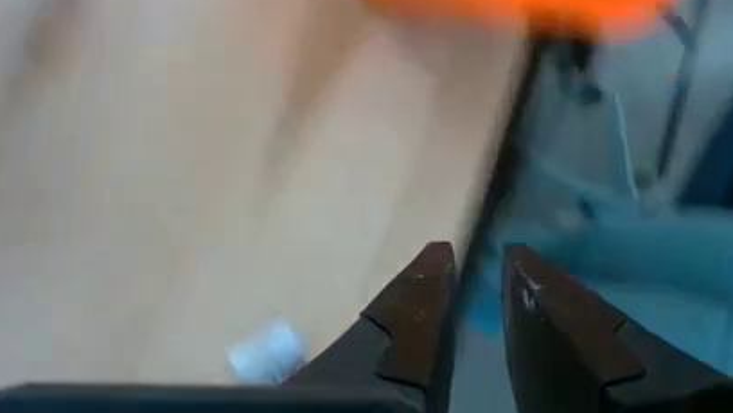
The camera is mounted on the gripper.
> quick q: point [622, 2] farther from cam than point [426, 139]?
no
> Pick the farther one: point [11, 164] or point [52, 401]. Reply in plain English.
Between point [11, 164] and point [52, 401], the one lying at greater depth is point [11, 164].
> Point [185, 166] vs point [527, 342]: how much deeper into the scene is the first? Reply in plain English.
Relative to the camera, point [185, 166] is deeper than point [527, 342] by 16.1 cm.
